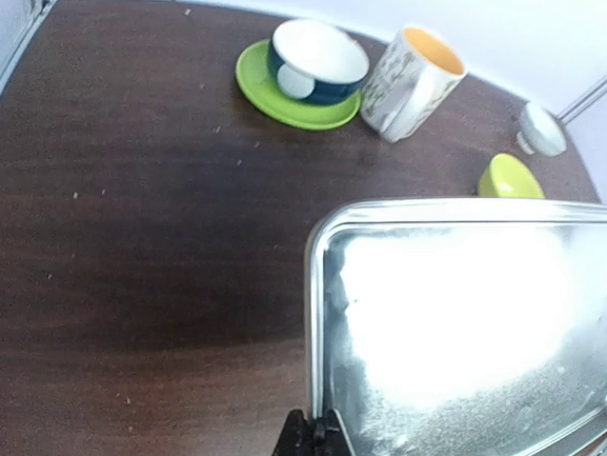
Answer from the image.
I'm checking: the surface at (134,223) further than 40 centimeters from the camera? No
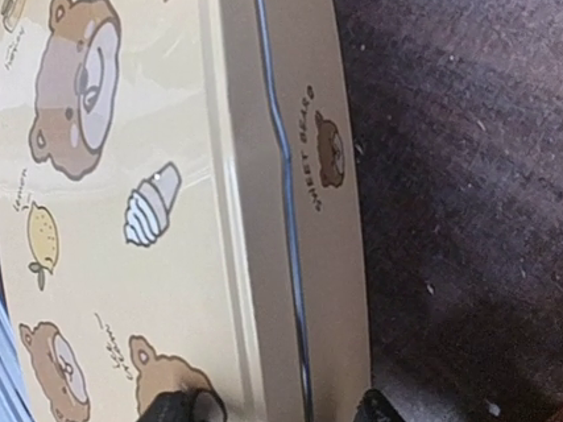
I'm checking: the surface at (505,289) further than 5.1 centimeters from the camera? Yes
